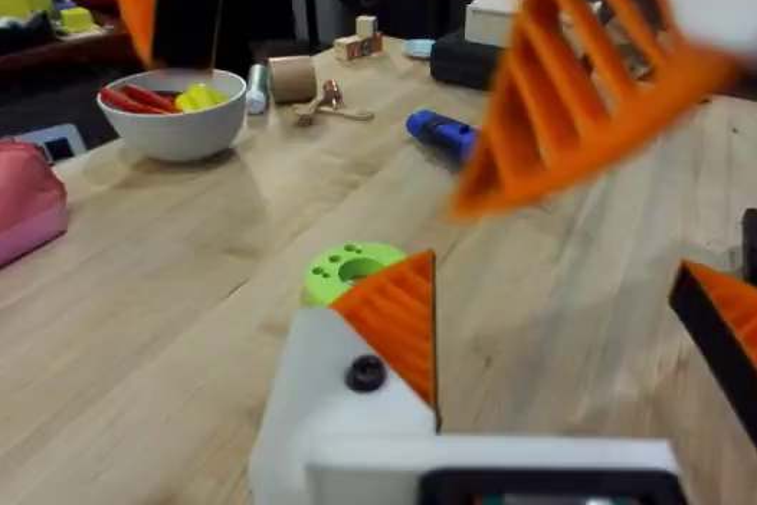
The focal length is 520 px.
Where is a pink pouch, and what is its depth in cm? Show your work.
Pixel: (22, 212)
Edges: (21, 143), (21, 255)
Size in the image = 255 - 143 = 112 px
True size ~ 9.8 cm
Depth = focal length * true size / size in the image = 520 * 9.8 / 112 = 45.5 cm
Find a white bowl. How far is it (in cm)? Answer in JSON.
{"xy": [184, 137], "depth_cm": 54.7}
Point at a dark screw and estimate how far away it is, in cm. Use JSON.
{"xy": [367, 370], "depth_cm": 13.3}
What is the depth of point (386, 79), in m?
0.850
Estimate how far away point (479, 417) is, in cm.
33.5
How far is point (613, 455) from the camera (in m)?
0.101
